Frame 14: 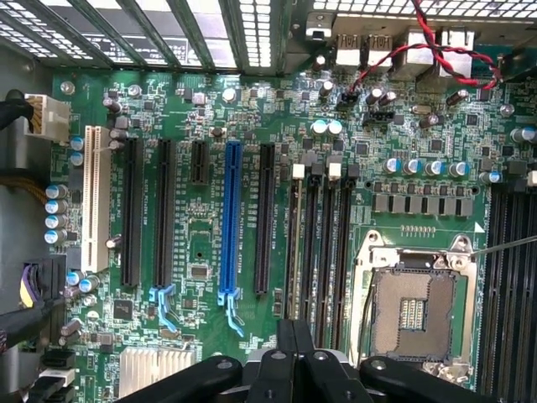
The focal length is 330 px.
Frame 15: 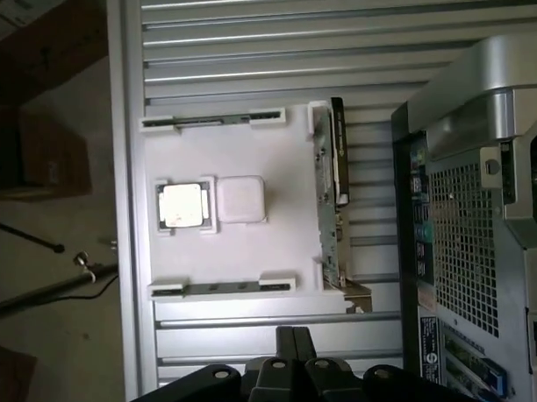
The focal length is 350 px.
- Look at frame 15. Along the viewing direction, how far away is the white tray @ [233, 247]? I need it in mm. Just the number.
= 353
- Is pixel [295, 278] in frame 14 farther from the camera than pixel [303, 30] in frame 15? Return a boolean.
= false
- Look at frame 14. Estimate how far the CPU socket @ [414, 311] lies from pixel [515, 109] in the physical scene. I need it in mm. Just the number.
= 140
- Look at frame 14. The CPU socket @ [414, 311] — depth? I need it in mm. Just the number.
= 206
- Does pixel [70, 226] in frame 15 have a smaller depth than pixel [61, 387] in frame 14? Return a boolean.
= false
